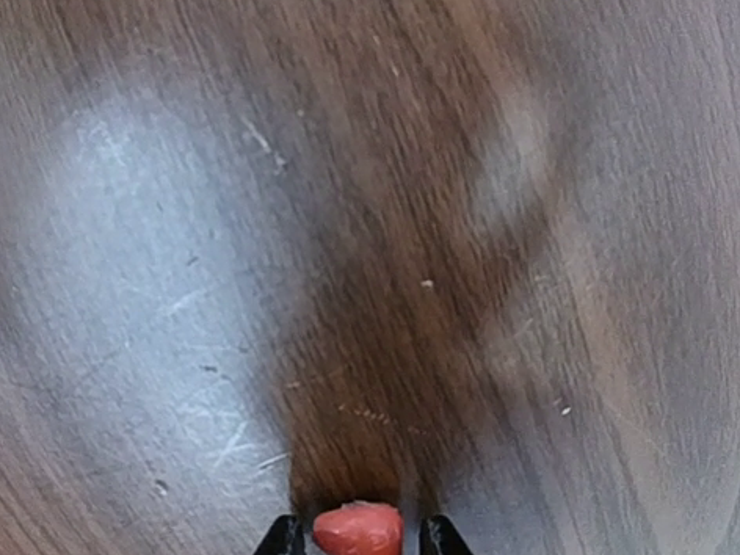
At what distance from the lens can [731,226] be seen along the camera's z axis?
0.079 m

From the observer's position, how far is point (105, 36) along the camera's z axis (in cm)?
7.0

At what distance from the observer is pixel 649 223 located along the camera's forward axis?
0.258 feet

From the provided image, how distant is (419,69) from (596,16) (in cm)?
2.9

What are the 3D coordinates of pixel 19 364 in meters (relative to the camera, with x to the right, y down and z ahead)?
(-0.068, 0.018, 0.087)

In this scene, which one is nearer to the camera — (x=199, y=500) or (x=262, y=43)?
(x=262, y=43)

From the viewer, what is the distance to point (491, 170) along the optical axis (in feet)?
0.251

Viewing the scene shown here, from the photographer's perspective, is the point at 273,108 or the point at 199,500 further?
the point at 199,500

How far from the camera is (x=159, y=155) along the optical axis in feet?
0.248

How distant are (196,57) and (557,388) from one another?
0.261 ft

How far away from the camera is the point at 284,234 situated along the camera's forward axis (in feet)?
0.261

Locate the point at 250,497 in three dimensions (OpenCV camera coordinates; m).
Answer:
(-0.023, 0.043, 0.095)

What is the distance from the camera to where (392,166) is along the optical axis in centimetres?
7.6

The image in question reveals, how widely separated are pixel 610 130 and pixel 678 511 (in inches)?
3.35

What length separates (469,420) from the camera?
0.089m

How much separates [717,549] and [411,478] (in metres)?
0.088

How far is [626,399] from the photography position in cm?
8.9

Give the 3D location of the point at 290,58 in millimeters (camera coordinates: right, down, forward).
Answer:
(-11, -31, 71)

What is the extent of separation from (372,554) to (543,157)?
2.92 inches

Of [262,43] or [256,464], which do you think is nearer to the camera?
[262,43]

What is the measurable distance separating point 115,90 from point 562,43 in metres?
0.069
